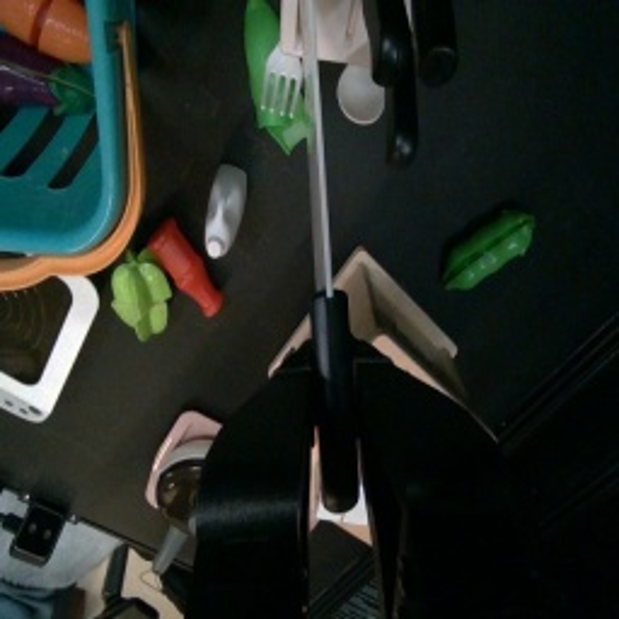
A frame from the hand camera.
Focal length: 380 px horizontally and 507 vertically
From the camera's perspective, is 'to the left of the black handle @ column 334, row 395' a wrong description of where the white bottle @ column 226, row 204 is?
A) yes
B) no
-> B
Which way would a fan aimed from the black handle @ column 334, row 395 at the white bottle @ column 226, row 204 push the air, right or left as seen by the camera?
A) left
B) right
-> A
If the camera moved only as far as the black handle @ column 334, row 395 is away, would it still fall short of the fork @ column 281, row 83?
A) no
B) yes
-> B
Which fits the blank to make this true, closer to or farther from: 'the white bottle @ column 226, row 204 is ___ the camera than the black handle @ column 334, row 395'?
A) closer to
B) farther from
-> B
